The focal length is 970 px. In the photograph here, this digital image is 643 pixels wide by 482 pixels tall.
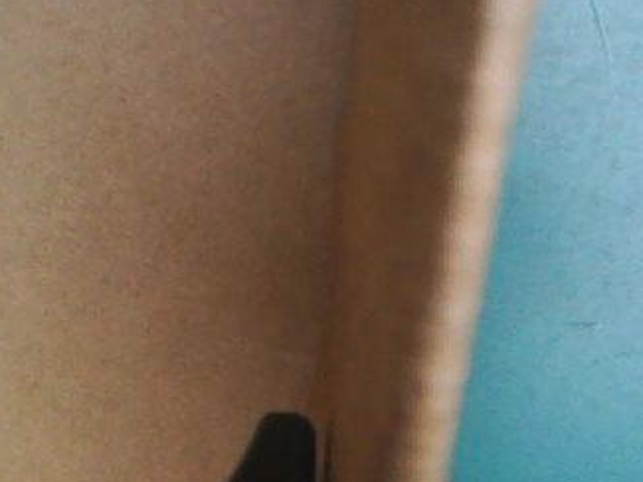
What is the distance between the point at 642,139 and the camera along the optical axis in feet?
0.685

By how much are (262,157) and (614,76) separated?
0.252 feet

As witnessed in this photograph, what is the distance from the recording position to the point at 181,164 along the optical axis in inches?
8.39

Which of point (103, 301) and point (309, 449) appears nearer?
point (309, 449)

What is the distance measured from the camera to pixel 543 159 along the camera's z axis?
0.695ft

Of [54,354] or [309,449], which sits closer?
[309,449]

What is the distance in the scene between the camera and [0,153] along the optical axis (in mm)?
216

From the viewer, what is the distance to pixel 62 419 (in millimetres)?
227

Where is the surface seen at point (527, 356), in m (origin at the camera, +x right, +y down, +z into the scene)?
(0.046, 0.026, 0.220)

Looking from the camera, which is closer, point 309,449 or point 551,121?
point 309,449

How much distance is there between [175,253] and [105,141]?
2.9 centimetres

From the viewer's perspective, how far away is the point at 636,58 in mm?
206

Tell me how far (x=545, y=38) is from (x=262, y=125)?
0.063 metres

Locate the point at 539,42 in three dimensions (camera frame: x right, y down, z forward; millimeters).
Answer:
(46, -42, 207)

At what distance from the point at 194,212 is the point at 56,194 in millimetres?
31

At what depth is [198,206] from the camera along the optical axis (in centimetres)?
21.5

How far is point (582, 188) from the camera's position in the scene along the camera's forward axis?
0.212m

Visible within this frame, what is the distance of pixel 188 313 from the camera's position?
21.9cm

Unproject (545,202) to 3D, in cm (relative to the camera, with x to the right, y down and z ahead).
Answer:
(4.9, -0.8, 21.3)
